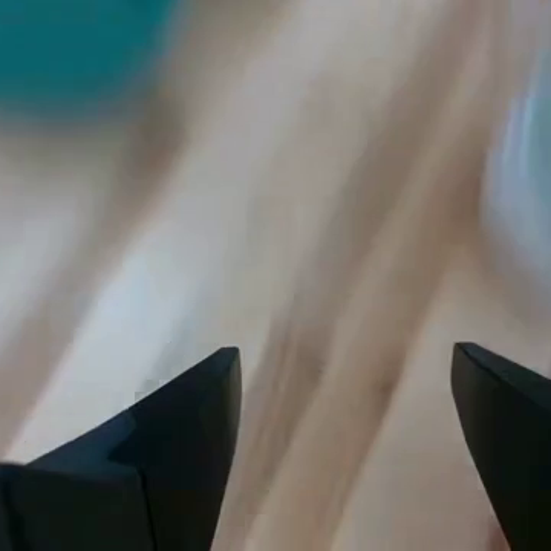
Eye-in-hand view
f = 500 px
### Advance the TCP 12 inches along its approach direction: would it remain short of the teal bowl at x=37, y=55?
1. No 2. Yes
1

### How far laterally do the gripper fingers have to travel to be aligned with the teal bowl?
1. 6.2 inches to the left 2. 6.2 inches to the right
1

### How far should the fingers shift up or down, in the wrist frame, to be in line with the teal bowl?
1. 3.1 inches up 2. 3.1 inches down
1

